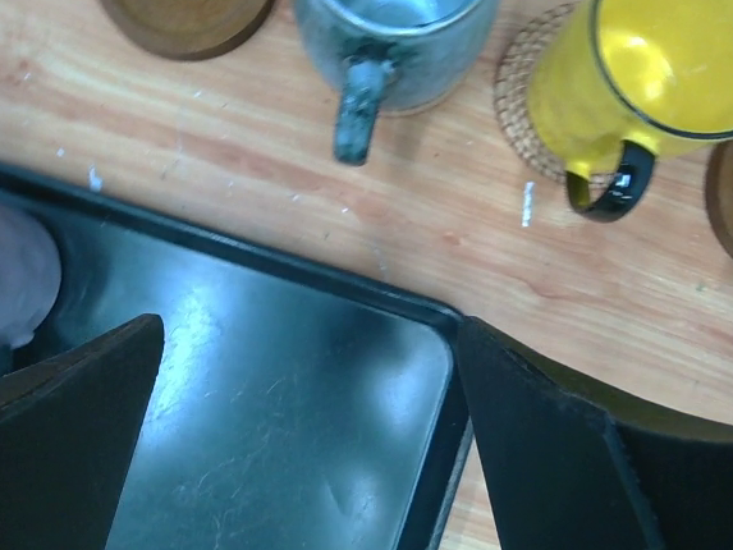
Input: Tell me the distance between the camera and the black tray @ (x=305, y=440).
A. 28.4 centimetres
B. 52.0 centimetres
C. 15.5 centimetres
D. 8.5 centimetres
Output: A
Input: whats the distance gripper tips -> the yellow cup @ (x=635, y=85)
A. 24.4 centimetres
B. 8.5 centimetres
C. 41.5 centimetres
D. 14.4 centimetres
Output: A
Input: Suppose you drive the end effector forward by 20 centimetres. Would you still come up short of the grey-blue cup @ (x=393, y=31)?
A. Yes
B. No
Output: B
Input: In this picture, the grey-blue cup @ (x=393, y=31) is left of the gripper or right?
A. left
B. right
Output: B
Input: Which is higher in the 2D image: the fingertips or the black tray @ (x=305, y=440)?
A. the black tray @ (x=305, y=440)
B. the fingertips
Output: B
